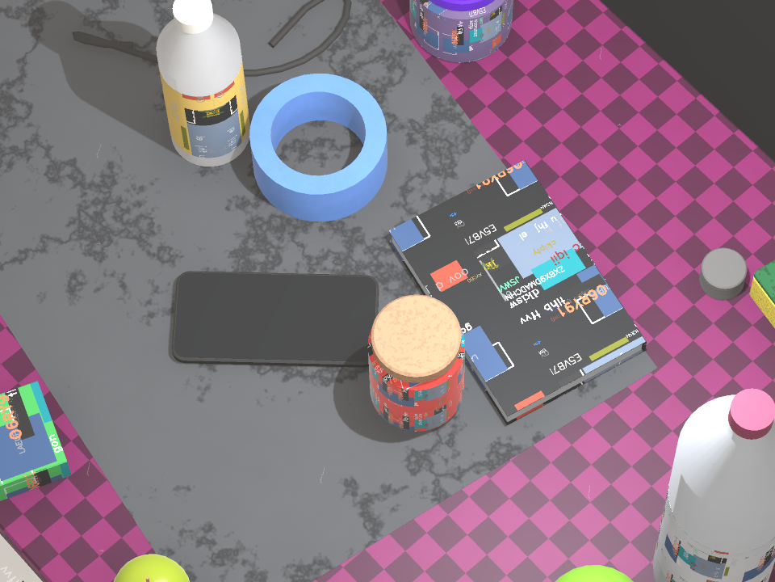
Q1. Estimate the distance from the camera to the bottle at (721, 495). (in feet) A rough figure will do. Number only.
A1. 6

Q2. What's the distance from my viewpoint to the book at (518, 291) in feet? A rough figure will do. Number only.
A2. 7

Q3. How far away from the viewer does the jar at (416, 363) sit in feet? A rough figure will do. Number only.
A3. 7

